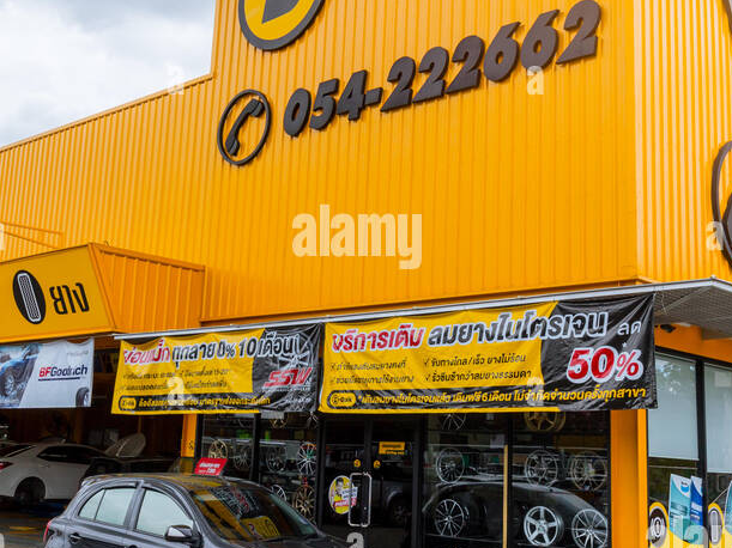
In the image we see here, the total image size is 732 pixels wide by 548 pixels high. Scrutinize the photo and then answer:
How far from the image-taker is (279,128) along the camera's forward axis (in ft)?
47.8

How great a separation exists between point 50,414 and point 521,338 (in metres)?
20.6

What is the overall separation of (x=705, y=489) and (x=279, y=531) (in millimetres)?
5425

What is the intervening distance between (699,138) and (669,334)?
2473mm

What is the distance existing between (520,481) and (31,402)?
336 inches

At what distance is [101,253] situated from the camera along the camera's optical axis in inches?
536

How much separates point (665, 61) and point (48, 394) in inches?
415

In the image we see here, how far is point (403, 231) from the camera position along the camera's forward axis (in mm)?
12598

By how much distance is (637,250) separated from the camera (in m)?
10.2

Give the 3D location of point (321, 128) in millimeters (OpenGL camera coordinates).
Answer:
(-658, 2155, -13933)

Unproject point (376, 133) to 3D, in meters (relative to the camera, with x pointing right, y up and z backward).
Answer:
(0.15, 1.98, -13.22)

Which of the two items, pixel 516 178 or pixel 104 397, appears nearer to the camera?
pixel 516 178

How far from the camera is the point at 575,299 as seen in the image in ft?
32.7

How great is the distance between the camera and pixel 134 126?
56.8 feet

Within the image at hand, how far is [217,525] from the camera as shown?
335 inches

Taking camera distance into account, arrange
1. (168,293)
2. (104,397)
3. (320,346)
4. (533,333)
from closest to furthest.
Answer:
(533,333) < (320,346) < (168,293) < (104,397)

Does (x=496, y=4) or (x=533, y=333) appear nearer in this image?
(x=533, y=333)

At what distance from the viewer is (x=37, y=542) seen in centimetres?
1691

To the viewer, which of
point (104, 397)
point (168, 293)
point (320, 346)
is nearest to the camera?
point (320, 346)

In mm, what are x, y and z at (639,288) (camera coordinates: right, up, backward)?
(2733, -152, -9401)

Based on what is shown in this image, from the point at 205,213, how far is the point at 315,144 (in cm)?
256

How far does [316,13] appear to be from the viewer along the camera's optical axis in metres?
14.5

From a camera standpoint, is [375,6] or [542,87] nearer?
[542,87]
